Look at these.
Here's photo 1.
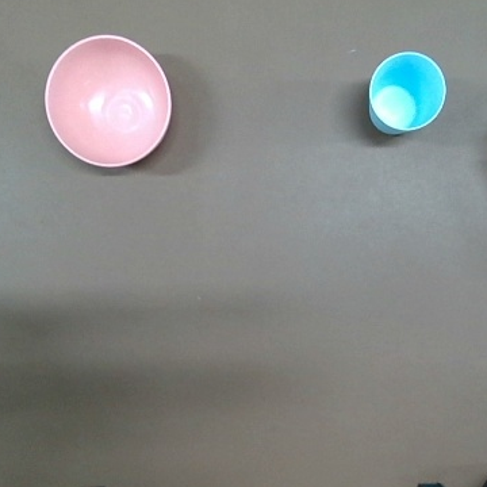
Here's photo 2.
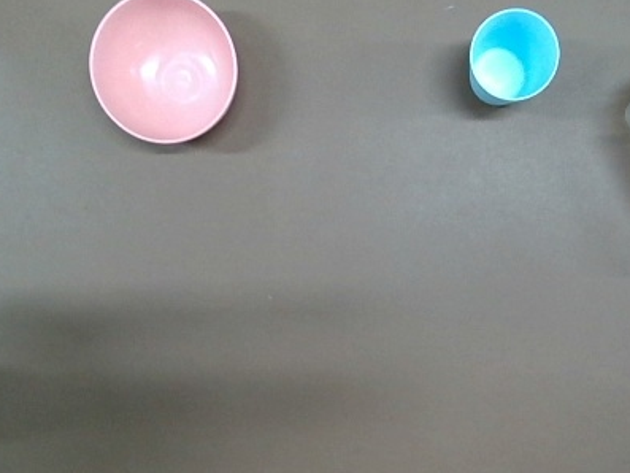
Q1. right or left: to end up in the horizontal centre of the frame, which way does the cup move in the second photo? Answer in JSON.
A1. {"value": "left"}

